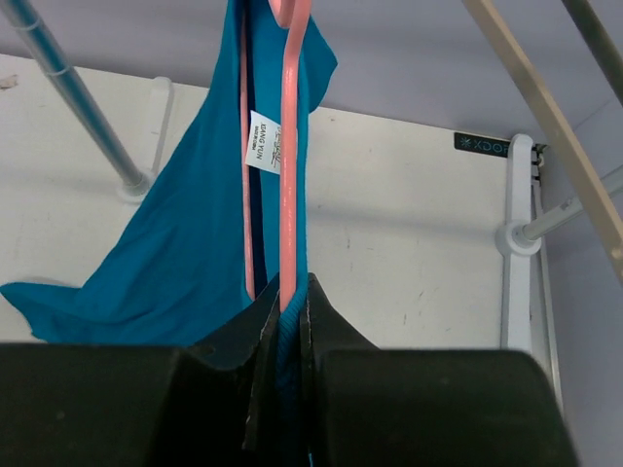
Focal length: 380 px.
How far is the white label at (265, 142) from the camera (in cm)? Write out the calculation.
Actual span ≈ 2.1 cm
Endpoints: (262, 169), (268, 119)
Apparent span = √((268 − 262)² + (169 − 119)²) = 50 px
Distance from the camera = focal length × actual span ÷ apparent span = 380 × 2.1 ÷ 50 = 16.0 cm
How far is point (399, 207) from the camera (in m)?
0.59
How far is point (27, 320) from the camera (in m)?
0.48
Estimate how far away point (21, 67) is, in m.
0.60
